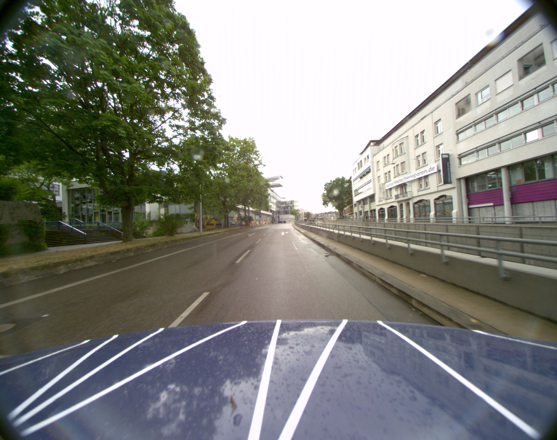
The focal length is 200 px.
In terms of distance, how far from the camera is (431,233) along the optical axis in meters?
14.6

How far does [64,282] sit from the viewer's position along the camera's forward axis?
6.11 m

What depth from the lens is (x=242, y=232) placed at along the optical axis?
26340 mm

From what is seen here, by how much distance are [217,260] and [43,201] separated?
149ft

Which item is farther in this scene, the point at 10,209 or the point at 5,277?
the point at 10,209

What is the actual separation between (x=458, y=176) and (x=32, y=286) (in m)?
36.0

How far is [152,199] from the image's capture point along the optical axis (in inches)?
618

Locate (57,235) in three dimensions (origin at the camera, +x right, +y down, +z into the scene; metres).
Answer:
(-20.74, 1.26, 18.23)

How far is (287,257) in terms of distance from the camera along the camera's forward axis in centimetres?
870

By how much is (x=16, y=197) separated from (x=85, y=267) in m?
14.3

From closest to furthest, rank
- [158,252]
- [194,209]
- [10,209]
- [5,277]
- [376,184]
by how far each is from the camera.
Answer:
[5,277] < [158,252] < [10,209] < [194,209] < [376,184]

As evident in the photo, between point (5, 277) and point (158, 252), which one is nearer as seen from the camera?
point (5, 277)

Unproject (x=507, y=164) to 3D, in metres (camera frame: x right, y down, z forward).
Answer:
(22.43, -5.66, 19.28)

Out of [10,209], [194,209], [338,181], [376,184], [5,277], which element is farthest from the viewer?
[338,181]

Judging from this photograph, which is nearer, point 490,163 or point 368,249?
point 368,249

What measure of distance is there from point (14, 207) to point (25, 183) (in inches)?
109

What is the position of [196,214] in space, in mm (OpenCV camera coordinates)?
(-14123, -1263, 33311)

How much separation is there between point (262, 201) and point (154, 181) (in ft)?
75.8

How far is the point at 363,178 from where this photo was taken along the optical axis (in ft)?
170

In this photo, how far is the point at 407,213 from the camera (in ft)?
114

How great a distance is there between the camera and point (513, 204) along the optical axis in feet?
64.8

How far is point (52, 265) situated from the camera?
7.24 meters

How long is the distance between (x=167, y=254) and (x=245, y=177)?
16.1 metres
